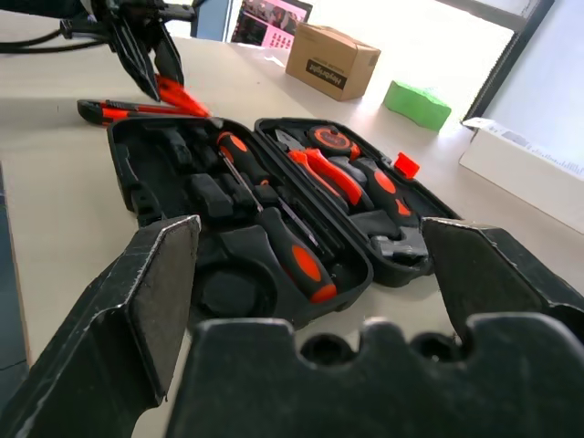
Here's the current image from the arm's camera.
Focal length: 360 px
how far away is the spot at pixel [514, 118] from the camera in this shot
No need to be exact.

0.75 meters

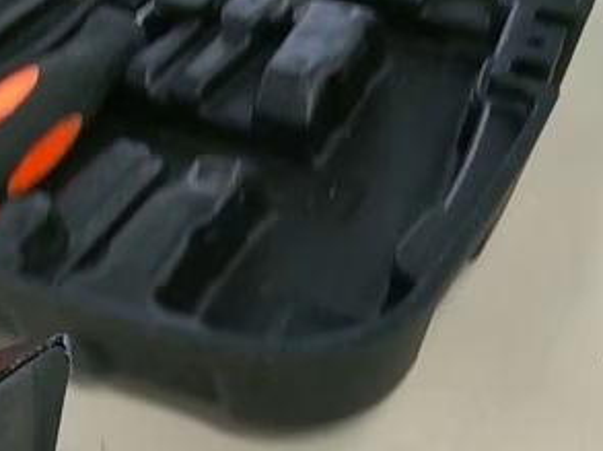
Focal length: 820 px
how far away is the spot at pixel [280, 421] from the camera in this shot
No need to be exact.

0.15 meters

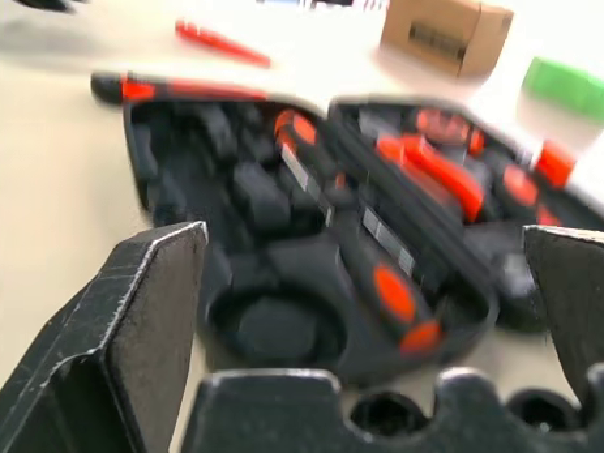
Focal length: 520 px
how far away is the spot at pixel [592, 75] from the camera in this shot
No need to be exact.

0.64 meters

